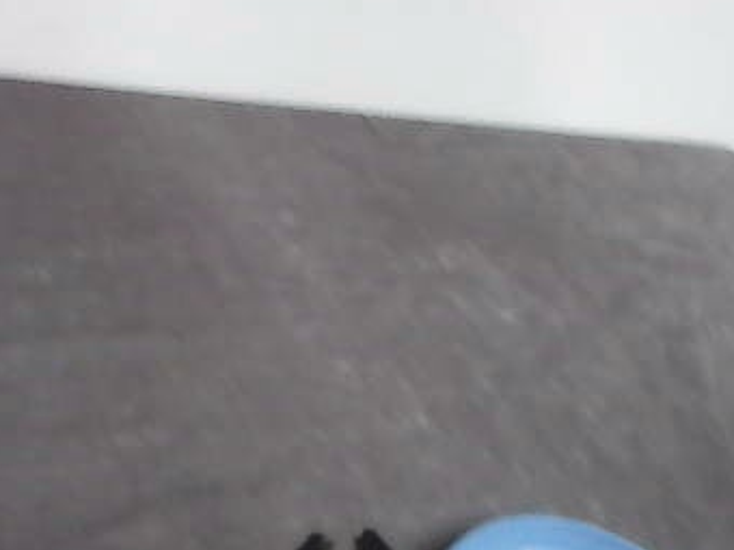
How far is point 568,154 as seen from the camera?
1019 mm

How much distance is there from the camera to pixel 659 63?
1.04m

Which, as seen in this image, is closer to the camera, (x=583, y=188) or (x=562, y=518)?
(x=562, y=518)

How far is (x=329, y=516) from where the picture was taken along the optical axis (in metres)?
0.51

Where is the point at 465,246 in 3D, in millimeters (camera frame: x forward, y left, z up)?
(792, -79, 22)

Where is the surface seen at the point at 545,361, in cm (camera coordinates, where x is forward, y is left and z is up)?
(70.7, -12.8, -6.2)

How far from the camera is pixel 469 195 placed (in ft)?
2.84

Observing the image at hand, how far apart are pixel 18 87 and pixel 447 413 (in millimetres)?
402

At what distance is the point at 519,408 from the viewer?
0.65m

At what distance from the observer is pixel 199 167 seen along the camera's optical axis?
740 millimetres

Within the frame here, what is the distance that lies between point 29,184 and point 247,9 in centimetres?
24.1

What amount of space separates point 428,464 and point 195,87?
0.40 meters

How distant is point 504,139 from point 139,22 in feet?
1.28

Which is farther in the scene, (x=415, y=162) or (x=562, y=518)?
(x=415, y=162)

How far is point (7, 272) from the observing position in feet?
1.87

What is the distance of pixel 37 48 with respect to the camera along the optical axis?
73.3 centimetres

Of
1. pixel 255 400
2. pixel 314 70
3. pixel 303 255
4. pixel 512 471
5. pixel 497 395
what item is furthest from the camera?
pixel 314 70

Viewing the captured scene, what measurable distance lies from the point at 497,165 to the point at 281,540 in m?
0.53

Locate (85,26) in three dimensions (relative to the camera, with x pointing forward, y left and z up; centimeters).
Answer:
(73.7, 21.0, 18.4)

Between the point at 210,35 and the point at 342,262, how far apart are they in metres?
0.22

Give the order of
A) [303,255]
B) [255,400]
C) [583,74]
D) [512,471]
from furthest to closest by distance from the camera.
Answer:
1. [583,74]
2. [303,255]
3. [512,471]
4. [255,400]

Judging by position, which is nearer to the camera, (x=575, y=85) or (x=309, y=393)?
(x=309, y=393)

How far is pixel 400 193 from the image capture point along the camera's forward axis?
0.82 m
